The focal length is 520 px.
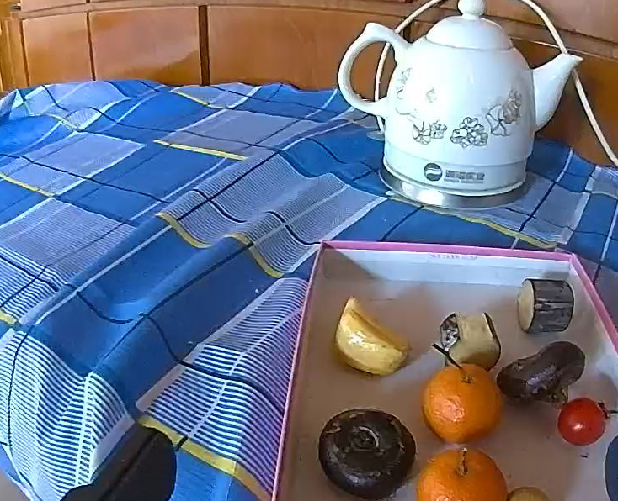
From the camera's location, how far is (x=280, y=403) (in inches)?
10.64

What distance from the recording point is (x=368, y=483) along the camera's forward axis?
0.211 m

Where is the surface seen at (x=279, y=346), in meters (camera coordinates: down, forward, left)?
(0.057, 0.303, 0.018)

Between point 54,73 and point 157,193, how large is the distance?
3.025 ft

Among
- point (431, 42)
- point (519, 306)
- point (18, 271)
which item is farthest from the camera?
point (431, 42)

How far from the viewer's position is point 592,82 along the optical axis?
524mm

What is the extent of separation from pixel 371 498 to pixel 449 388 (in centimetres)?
6.6

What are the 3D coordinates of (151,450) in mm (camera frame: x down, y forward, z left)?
(38, 93, 32)

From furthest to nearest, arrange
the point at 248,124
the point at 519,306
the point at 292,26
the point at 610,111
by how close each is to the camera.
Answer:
1. the point at 292,26
2. the point at 248,124
3. the point at 610,111
4. the point at 519,306

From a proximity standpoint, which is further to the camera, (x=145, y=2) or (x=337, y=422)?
(x=145, y=2)

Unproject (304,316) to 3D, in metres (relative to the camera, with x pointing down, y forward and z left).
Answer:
(0.038, 0.299, 0.003)

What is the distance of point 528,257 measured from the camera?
13.67 inches

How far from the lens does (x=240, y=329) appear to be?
1.092 ft

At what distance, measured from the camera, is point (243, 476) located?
0.225 m

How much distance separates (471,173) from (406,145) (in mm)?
67

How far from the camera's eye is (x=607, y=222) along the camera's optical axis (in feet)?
1.449

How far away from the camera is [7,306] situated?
0.365 meters

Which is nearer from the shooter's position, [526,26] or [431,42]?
[431,42]

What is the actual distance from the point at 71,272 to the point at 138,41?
71.0cm

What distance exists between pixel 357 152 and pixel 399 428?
0.392 meters

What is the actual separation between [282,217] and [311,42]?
0.412 meters

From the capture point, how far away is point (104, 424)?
255mm

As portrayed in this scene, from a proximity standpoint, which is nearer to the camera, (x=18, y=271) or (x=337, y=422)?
(x=337, y=422)
